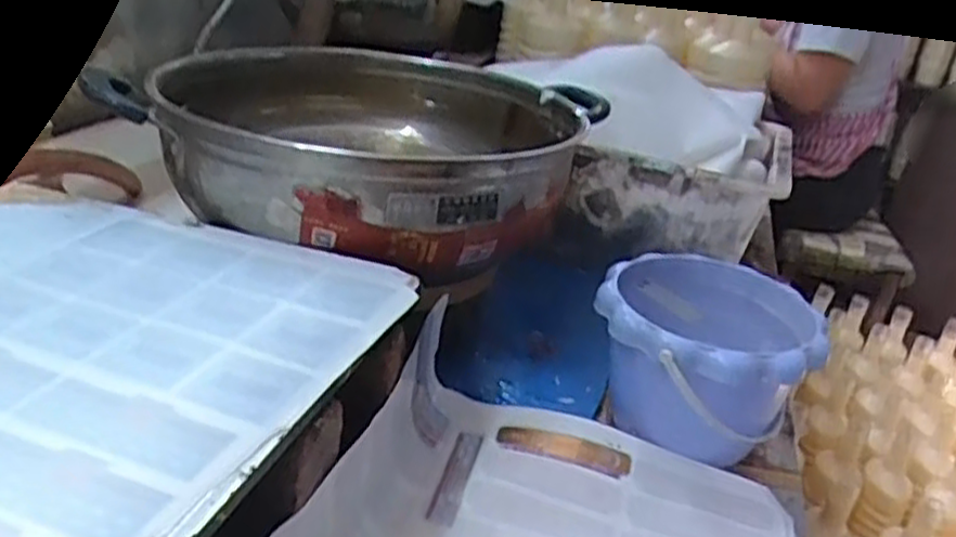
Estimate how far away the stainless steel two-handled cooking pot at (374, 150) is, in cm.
66.0
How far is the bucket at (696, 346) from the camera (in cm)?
58.7
